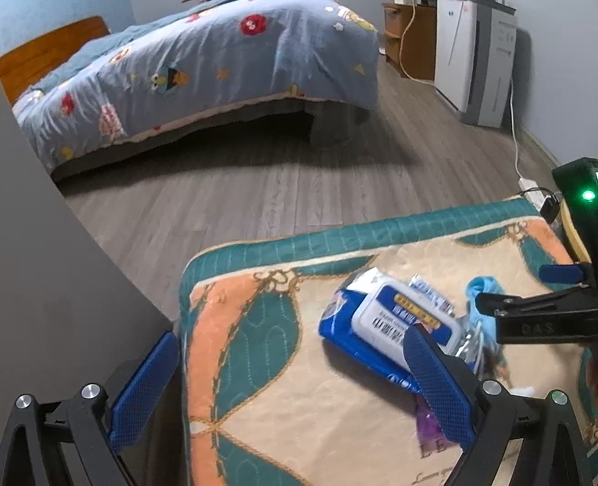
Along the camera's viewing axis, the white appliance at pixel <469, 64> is 806 millimeters out.
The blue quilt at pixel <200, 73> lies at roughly 718 millimeters from the camera.
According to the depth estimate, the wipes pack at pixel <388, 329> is 221 millimeters from the camera.
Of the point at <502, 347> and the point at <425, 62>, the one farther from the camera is the point at <425, 62>.
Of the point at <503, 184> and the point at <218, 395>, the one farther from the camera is the point at <503, 184>.
